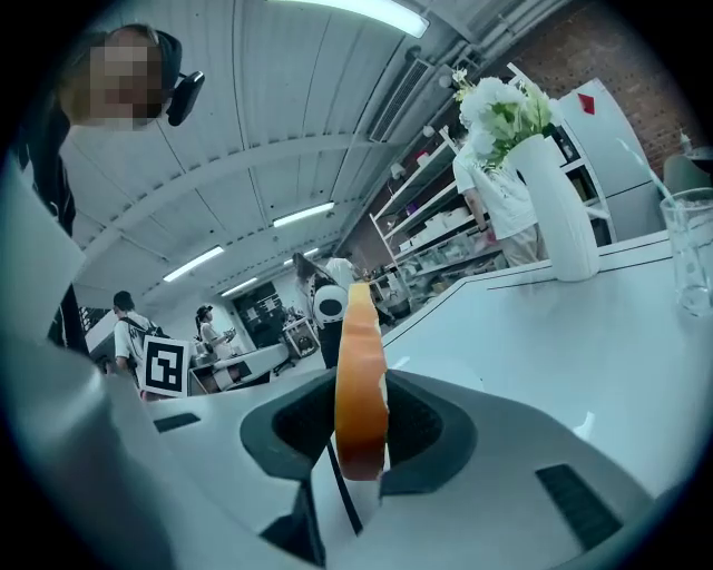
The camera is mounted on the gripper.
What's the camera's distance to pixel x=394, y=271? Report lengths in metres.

3.873 metres.

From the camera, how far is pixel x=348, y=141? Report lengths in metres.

1.997 metres.

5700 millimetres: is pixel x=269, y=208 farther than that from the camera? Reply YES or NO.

NO.

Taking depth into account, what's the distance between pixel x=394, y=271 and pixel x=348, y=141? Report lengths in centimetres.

275.0 centimetres.

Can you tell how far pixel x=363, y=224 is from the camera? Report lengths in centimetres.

479.4 centimetres.

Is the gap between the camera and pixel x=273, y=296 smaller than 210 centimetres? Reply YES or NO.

NO.

